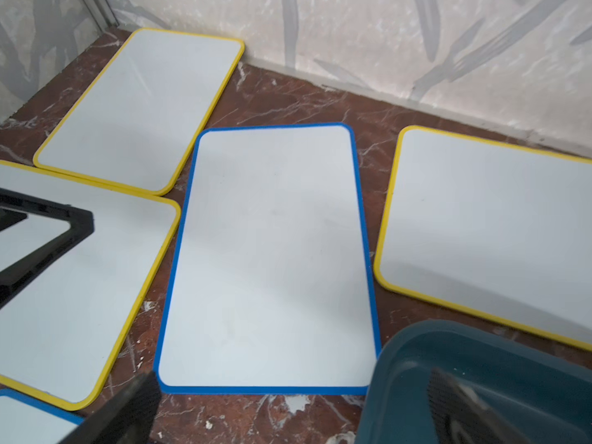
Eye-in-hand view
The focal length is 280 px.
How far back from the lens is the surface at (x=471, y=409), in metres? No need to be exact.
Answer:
It's 0.07 meters away.
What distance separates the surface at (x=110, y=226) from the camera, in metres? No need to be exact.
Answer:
Somewhere near 0.33 meters.
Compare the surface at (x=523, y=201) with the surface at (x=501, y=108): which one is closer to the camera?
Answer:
Going with the surface at (x=523, y=201).
